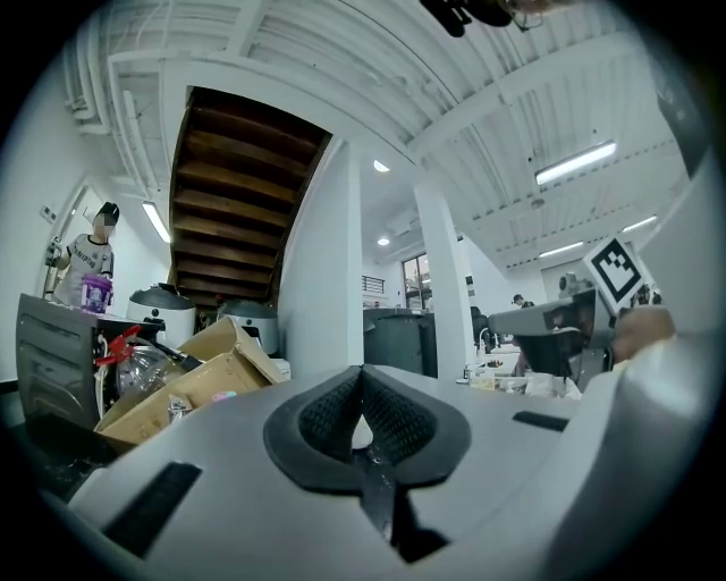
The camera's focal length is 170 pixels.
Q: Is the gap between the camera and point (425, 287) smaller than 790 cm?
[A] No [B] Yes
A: [B] Yes
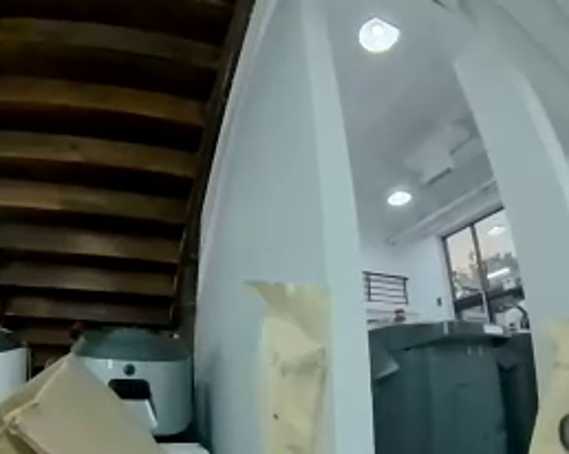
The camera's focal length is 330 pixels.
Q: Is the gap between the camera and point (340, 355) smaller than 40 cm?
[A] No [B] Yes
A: [A] No
